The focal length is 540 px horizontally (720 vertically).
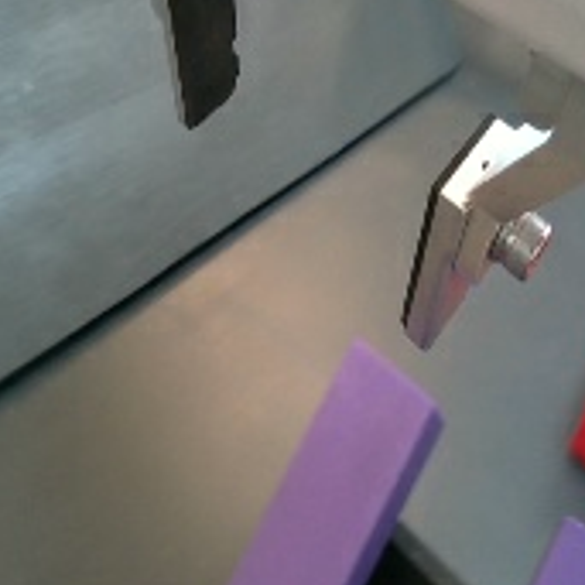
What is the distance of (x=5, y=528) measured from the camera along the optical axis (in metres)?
0.22

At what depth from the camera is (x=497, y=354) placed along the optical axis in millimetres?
310

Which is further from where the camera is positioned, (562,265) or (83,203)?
(562,265)

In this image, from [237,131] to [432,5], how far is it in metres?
0.28

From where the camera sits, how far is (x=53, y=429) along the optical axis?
0.829 feet

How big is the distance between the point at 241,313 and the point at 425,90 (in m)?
0.30

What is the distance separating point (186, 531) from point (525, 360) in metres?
0.20

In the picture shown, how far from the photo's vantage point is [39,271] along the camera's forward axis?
0.28 meters

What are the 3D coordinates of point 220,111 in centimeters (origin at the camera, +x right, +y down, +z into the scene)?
(-4.9, -9.2, 36.3)

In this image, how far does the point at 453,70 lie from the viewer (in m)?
0.54

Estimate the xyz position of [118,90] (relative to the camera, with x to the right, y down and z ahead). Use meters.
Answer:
(-0.106, -0.092, 0.322)

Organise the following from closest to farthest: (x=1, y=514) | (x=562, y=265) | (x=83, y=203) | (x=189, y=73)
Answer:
(x=189, y=73)
(x=1, y=514)
(x=83, y=203)
(x=562, y=265)

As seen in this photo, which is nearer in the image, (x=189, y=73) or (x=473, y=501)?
(x=189, y=73)

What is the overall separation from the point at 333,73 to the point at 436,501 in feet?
0.92

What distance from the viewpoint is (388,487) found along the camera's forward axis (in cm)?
15.5

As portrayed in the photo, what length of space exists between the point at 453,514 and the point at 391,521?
0.09 m

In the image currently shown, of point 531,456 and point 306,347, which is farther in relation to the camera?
point 306,347

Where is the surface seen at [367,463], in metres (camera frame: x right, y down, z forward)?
(0.022, 0.038, 0.159)

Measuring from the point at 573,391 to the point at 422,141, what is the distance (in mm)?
215

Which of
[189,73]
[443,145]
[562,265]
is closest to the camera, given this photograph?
[189,73]

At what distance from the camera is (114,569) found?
21.5 cm

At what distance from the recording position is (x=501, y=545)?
237 mm

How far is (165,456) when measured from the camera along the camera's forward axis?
249mm
